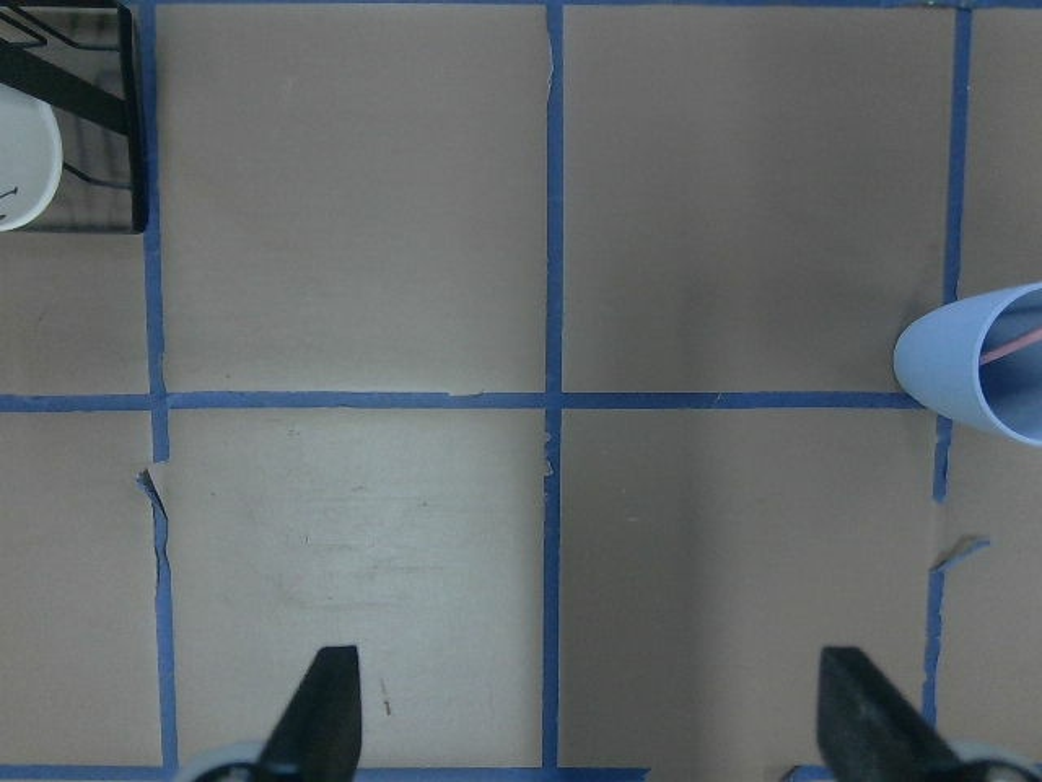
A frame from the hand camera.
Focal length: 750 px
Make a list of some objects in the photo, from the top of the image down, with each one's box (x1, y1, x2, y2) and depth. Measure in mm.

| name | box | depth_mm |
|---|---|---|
| black wire dish rack | [0, 0, 148, 233] | 435 |
| white plate | [0, 85, 63, 231] | 360 |
| light blue cup | [894, 282, 1042, 446] | 398 |

